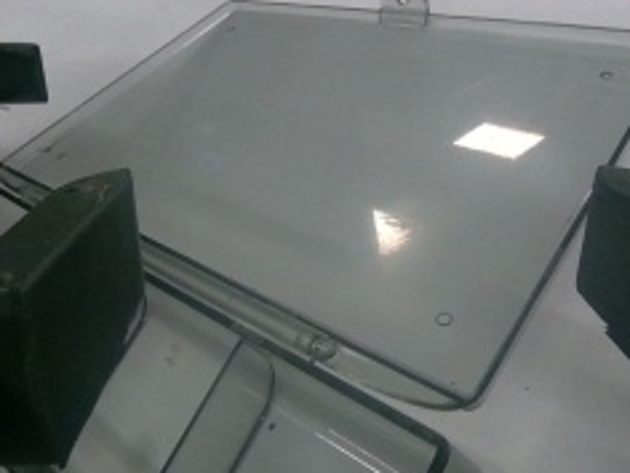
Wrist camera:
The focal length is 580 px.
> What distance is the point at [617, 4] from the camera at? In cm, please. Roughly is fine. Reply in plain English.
As far as I can tell, the point at [617, 4] is 17 centimeters from the camera.
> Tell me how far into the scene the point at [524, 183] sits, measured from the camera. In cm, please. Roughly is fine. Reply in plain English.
Relative to the camera, the point at [524, 183] sits at a depth of 16 centimeters.
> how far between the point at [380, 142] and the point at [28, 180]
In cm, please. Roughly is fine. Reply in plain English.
Measured point to point, the point at [380, 142] and the point at [28, 180] are 12 centimeters apart.
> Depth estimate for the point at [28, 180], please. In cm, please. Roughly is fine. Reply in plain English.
From the viewpoint of this photo, the point at [28, 180] is 19 centimeters away.
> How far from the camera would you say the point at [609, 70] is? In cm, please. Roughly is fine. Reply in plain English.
Looking through the camera, the point at [609, 70] is about 17 centimeters away.
